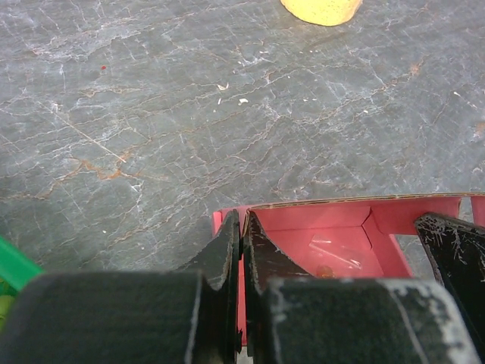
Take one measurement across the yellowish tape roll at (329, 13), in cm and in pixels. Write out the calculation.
Actual span ≈ 8.1 cm
Edges: (291, 12), (355, 12)
Span in pixels = 355 - 291 = 64 px
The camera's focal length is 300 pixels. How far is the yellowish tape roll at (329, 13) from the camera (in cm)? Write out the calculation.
Distance = focal length * actual span / span in pixels = 300 * 8.1 / 64 = 38.0 cm
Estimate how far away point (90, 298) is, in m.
0.034
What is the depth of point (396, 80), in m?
0.345
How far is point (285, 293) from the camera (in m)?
0.037
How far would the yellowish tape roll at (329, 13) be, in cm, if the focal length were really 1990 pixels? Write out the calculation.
Distance = focal length * actual span / span in pixels = 1990 * 8.1 / 64 = 251.9 cm
